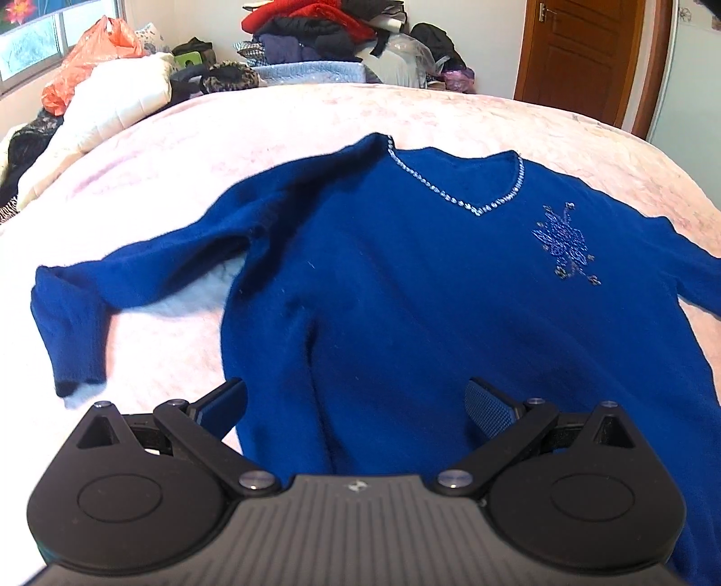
In this image, which is closer: point (614, 247) or point (473, 180)? Answer in a sentence.
Point (614, 247) and point (473, 180) differ in depth, and the closer of them is point (614, 247).
In this image, which is closer: point (333, 125) or point (472, 221)? Answer in a sentence.
Point (333, 125) and point (472, 221) differ in depth, and the closer of them is point (472, 221).
In this image, which is closer: point (495, 185) or point (442, 291)? Answer in a sentence.
Point (495, 185) and point (442, 291) differ in depth, and the closer of them is point (442, 291).
Report the depth value at point (394, 294). Measure in centimeters. Answer in a sentence.
Seen from the camera, point (394, 294) lies at a depth of 22.0 centimetres.
Find the real distance, not the image one, between point (333, 125) and point (495, 185). Measure in centimeters. Answer in a sentence.
From point (333, 125) to point (495, 185) it is 26.1 centimetres.
Using depth, how far is point (394, 294) from point (442, 291)? Measure in centimeters. Answer in a sentence.
The actual distance between point (394, 294) and point (442, 291) is close to 3.4 centimetres.
How far is it from point (614, 247) over to point (473, 180)? Measure in centimeters. Answer in a sentence.
The straight-line distance between point (614, 247) and point (473, 180) is 16.6 centimetres.
